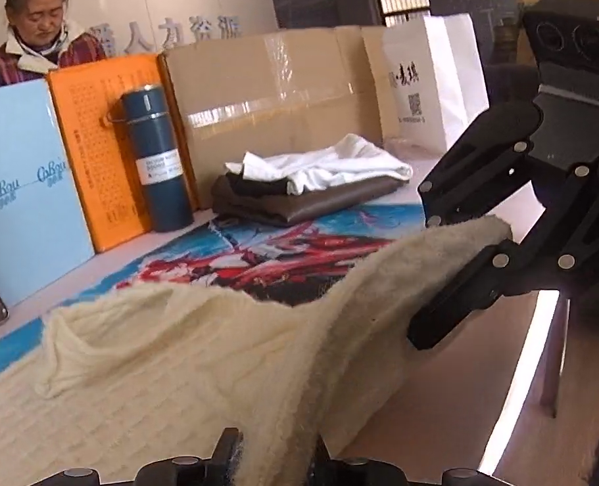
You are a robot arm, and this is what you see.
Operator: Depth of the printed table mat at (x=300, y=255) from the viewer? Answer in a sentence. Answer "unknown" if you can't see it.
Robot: From the viewpoint of this photo, the printed table mat at (x=300, y=255) is 487 mm away.
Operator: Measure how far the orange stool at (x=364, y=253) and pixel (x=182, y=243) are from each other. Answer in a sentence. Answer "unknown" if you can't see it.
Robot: unknown
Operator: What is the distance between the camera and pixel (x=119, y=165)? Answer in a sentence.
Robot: Along the camera's viewing axis, pixel (x=119, y=165) is 713 mm out.
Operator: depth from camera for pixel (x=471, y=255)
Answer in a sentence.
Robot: Measured from the camera, pixel (x=471, y=255) is 188 mm away.
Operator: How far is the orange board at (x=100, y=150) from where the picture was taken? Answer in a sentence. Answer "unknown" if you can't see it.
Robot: The camera is separated from the orange board at (x=100, y=150) by 687 mm.
